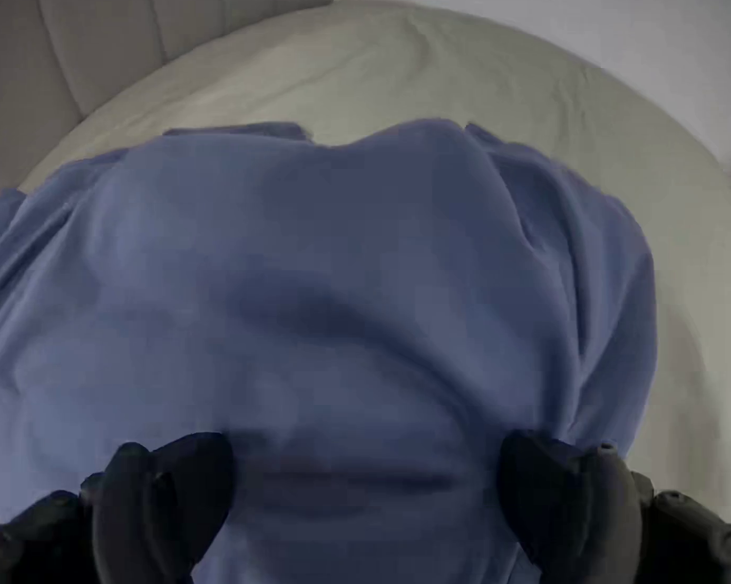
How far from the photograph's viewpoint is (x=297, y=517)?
7.9 centimetres

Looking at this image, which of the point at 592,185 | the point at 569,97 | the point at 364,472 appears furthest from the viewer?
the point at 569,97

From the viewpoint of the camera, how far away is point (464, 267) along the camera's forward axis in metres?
0.105

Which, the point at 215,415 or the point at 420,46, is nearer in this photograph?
the point at 215,415

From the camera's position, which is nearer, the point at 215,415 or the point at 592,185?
the point at 215,415

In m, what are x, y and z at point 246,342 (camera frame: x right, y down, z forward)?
(-0.042, 0.018, 0.100)

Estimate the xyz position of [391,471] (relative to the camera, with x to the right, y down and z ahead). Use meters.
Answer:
(0.009, 0.058, 0.085)

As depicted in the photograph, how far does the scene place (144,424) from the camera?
0.298 feet

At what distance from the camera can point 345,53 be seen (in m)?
0.261

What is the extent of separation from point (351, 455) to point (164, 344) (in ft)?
0.272

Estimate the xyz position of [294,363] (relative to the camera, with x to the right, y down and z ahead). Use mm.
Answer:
(-24, 24, 98)

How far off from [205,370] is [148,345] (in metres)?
0.031

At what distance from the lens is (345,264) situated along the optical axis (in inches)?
3.94

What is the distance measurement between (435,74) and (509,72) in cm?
12.7

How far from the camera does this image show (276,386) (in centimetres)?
9.5

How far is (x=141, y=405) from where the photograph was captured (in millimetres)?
93

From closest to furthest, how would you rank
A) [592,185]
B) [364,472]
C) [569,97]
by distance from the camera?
1. [364,472]
2. [592,185]
3. [569,97]

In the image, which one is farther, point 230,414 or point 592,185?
point 592,185

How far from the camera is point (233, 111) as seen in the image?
0.615 ft

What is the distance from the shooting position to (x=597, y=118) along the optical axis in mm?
246

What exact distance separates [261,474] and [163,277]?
8.6 centimetres

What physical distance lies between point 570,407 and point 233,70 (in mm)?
385
